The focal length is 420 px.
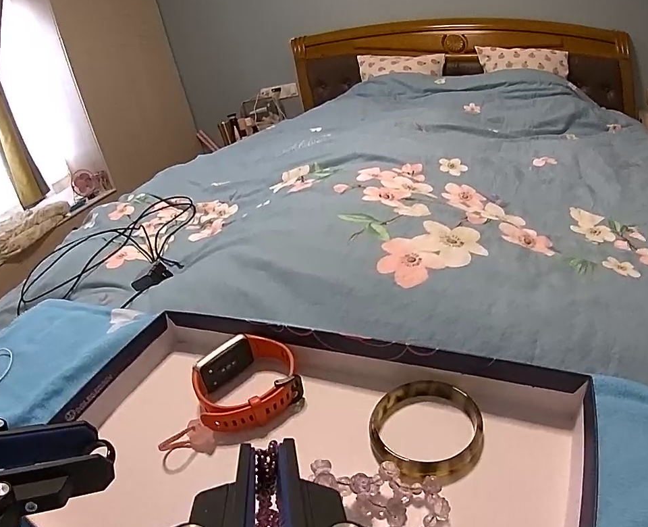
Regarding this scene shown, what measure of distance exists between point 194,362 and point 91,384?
0.078m

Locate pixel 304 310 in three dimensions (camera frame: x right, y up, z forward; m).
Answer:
(-0.022, -0.052, 0.457)

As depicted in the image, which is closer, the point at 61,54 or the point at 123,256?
the point at 123,256

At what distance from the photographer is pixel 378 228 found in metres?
0.530

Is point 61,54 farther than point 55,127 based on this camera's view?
No

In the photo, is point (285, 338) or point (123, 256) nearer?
point (285, 338)

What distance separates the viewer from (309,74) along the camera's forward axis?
2.200 metres

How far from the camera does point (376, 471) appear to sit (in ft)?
0.609

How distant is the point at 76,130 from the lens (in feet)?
7.007

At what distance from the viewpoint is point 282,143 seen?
1.275 metres

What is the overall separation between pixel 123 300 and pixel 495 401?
23.04 inches

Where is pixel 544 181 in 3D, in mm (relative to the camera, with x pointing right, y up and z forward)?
(466, 194, 782)

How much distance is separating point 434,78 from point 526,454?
1.850m

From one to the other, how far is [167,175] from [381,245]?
0.965m

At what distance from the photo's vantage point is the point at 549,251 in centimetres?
50.2

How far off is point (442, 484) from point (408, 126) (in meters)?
1.102

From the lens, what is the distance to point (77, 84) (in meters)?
1.952

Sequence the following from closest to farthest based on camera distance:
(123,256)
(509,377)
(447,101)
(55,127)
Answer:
(509,377) < (123,256) < (447,101) < (55,127)

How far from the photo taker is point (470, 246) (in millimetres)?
494

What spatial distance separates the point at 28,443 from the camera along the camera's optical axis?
13.2 centimetres

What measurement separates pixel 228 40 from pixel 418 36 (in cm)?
120.5

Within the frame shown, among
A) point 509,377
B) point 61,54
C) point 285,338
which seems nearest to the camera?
point 509,377

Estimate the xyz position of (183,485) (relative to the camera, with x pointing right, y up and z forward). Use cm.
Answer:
(-7.4, -11.8, 19.0)
